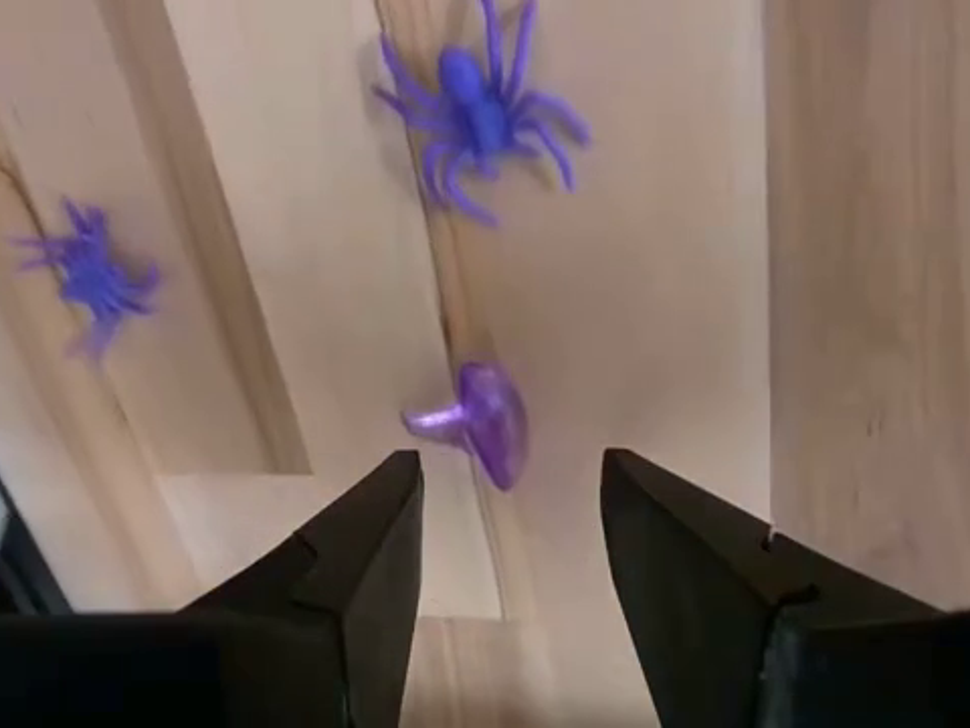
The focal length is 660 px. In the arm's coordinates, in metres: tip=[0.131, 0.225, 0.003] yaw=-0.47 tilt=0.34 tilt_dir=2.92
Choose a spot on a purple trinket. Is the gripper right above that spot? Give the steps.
Purple trinket: pixel (477, 421)
Where the gripper would land: (537, 444)
Error right in the image ≈ -0.011 m
Error up in the image ≈ 0.004 m
Image right, in the arm's axes = (cos(yaw), sin(yaw)) = (cos(-0.47), sin(-0.47)) = (0.892, -0.453)
Image up, in the arm's axes = (-sin(yaw), cos(yaw)) = (0.453, 0.892)
Move = error right · image right + error up · image up = -0.011 · (0.892, -0.453) + 0.004 · (0.453, 0.892) = (-0.008, 0.009) m
New position = tip + move = (0.131, 0.225) + (-0.008, 0.009) = (0.123, 0.234) m
Length of the move = √((-0.008)² + 0.009²) = 0.012 m
Lined up (within 0.02 m)? 0.012 < 0.02, so yes
